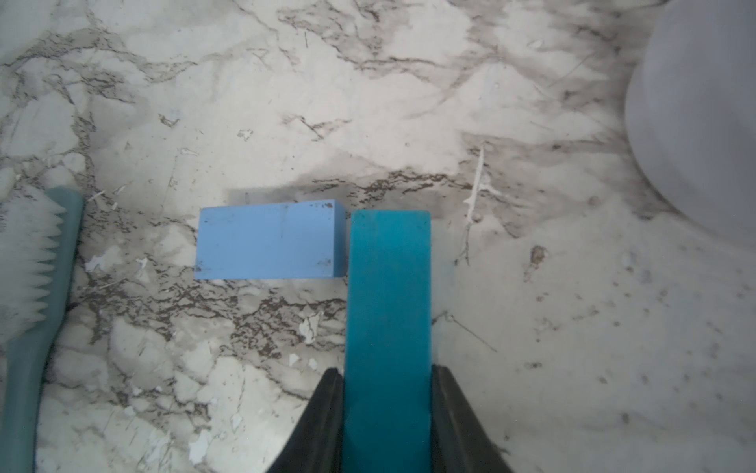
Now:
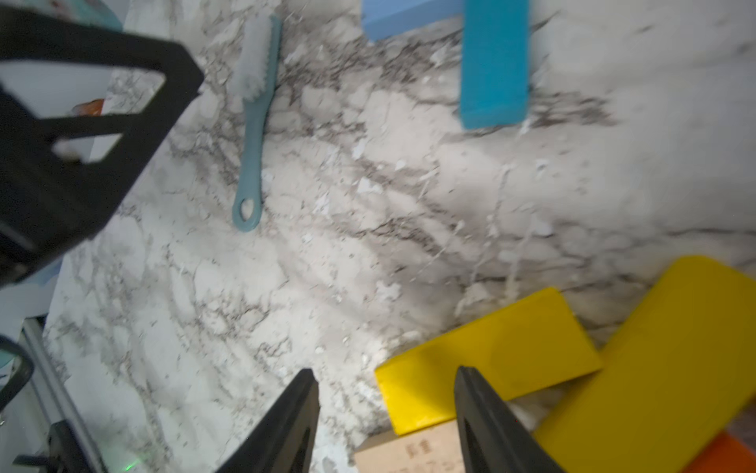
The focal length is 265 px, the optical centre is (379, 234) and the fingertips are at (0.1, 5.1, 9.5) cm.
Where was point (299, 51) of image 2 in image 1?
[110, 257]
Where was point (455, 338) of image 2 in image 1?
out of view
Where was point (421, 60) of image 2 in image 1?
[287, 328]
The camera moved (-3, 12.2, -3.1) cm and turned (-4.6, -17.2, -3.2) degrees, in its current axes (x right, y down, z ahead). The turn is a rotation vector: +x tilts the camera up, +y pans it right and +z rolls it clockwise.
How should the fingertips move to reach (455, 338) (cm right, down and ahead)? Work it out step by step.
In image 1: out of view, so can't triangulate
Depth: about 11.8 cm
Right of the camera: about 3.4 cm
Down from the camera: about 4.3 cm
Offset = (right, down, depth) - fingertips = (3.4, 4.3, 11.8) - (0.1, 5.1, 9.5) = (3.3, -0.8, 2.3) cm
Between the fingers? no
